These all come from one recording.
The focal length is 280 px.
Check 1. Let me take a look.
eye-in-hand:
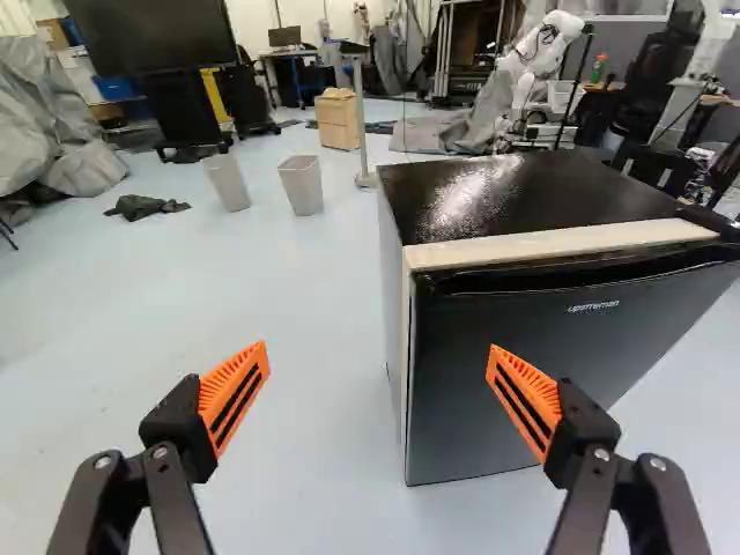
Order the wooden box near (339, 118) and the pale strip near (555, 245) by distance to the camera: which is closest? That would be the pale strip.
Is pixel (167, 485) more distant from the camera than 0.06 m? yes
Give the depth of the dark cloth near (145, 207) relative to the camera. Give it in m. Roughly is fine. It's roughly 2.3 m from the lens.
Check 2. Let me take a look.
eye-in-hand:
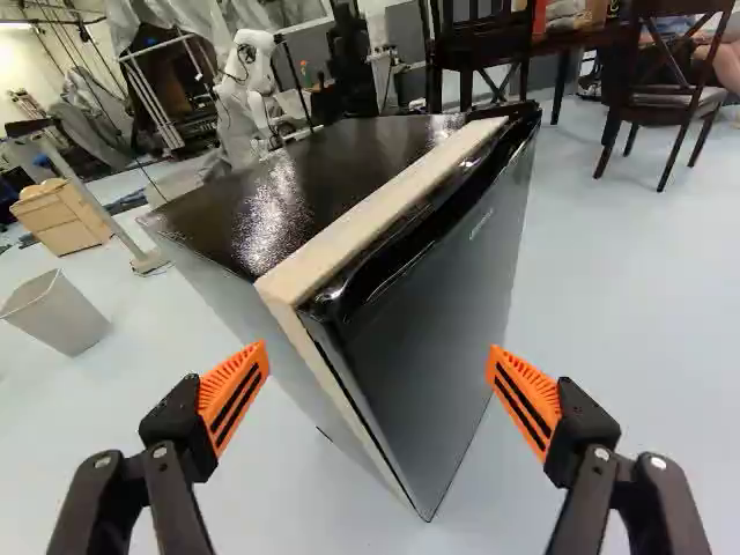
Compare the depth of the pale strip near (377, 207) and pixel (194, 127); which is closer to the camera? The pale strip near (377, 207).
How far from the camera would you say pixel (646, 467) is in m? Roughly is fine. It's roughly 0.1 m from the lens.
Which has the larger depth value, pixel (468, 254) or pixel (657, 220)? Probably pixel (657, 220).
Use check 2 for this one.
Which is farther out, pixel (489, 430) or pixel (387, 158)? Pixel (489, 430) is the more distant one.
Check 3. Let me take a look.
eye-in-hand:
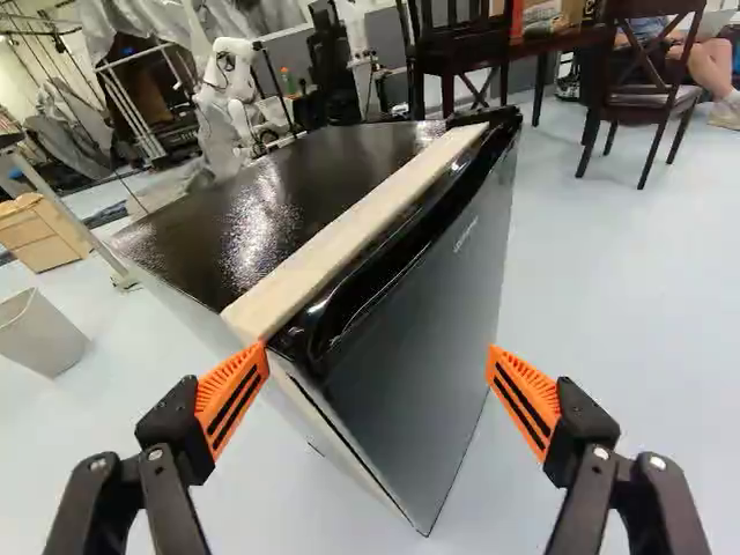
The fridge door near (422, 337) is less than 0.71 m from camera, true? yes
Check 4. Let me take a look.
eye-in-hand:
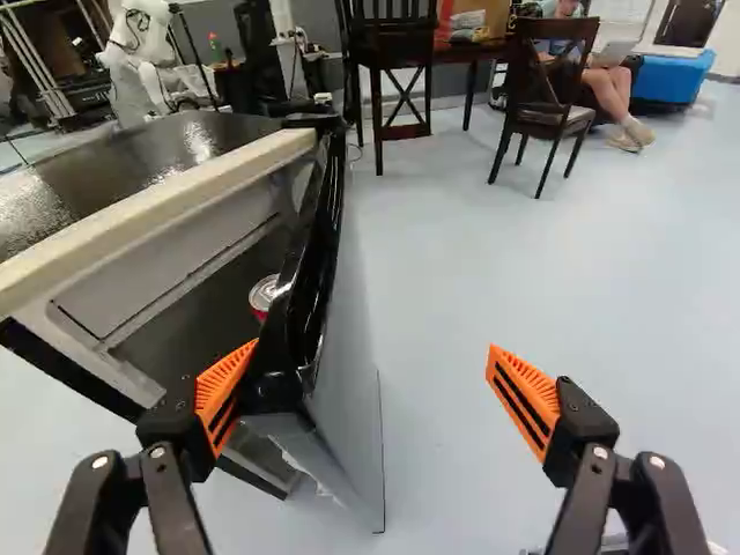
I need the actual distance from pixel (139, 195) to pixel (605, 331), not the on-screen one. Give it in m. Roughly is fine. Around 1.4 m, point to point.
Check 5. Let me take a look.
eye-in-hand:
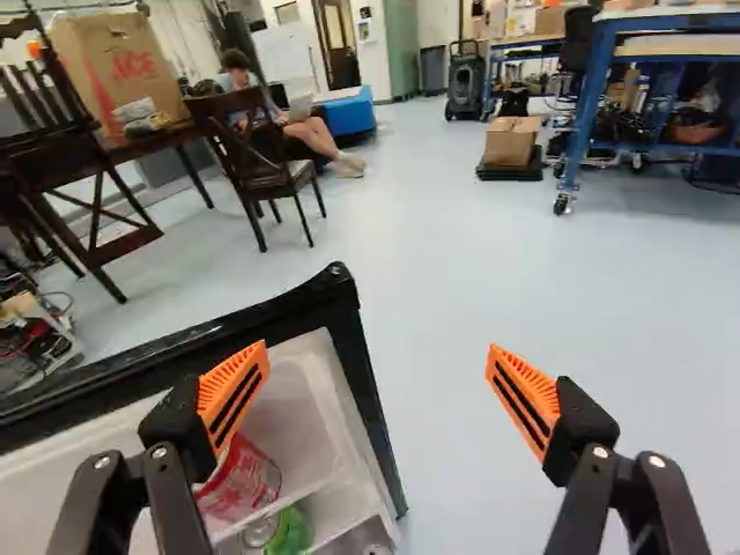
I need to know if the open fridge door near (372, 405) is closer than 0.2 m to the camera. no
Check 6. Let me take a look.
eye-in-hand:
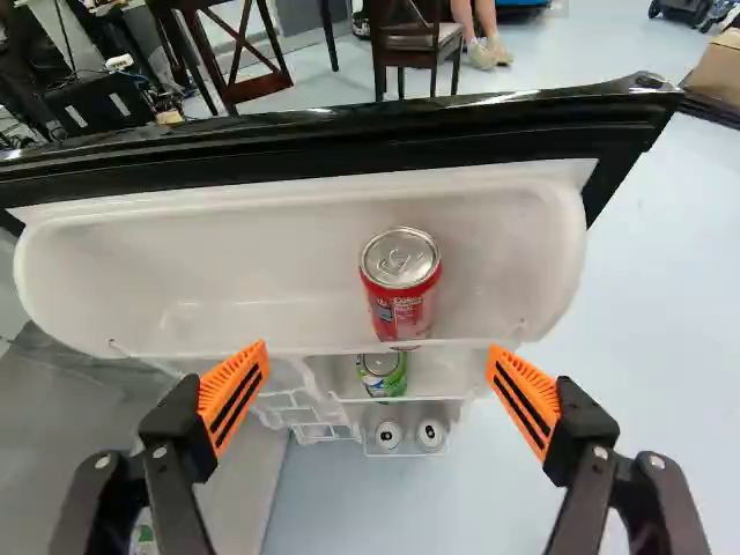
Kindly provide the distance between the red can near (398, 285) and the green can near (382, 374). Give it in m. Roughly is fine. Estimated: 0.2 m.
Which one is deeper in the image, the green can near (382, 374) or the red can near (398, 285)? The green can is the more distant one.
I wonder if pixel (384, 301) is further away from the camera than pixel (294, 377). no
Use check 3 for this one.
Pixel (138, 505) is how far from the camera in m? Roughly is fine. The camera is 0.1 m from pixel (138, 505).
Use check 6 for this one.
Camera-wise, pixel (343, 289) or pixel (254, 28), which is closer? Going with pixel (343, 289).
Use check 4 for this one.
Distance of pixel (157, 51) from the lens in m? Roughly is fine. 1.7 m from the camera.
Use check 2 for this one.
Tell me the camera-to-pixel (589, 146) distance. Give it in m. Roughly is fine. About 2.1 m.
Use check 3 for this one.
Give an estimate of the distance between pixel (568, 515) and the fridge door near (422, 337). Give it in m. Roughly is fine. Around 0.2 m.
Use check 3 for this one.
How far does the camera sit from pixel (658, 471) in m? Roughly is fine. Maybe 0.1 m.
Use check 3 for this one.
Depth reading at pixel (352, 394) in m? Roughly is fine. Approximately 0.2 m.
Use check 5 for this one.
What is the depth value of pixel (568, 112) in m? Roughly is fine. The depth is 2.6 m.
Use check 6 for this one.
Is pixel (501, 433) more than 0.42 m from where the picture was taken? yes
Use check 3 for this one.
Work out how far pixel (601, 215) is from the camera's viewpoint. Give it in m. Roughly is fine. Maybe 1.5 m.
